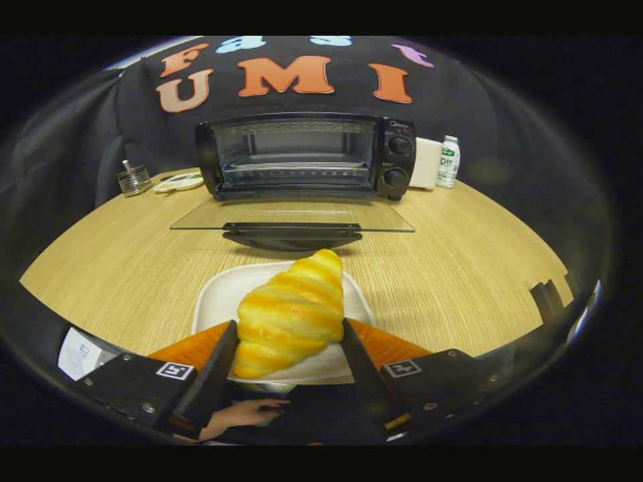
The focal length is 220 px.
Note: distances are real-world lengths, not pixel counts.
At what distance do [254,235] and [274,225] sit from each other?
1.02 inches

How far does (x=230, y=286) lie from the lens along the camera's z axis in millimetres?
188

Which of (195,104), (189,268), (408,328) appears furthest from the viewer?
(195,104)

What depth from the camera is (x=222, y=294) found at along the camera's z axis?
0.587 feet

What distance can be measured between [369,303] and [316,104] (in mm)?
869

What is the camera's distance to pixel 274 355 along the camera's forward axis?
0.11 metres

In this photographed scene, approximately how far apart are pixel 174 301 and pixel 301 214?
9.40 inches

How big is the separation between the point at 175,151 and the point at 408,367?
1.17 meters

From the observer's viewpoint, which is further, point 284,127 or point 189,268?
point 284,127

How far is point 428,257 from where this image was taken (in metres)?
0.25

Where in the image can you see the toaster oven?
(305, 155)

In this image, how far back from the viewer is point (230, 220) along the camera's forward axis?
340 millimetres

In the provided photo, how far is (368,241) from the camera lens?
0.911 feet

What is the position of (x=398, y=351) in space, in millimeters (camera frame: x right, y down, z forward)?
(41, 62, 91)

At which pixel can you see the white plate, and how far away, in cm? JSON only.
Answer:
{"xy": [217, 304], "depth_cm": 16.8}

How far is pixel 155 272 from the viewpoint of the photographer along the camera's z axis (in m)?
0.22

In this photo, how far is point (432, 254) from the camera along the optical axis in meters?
0.26

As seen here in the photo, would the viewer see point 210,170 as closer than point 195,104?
Yes

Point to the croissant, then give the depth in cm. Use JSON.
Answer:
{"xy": [291, 311], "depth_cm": 11.6}

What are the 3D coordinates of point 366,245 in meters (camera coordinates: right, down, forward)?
(0.056, 0.006, 0.269)
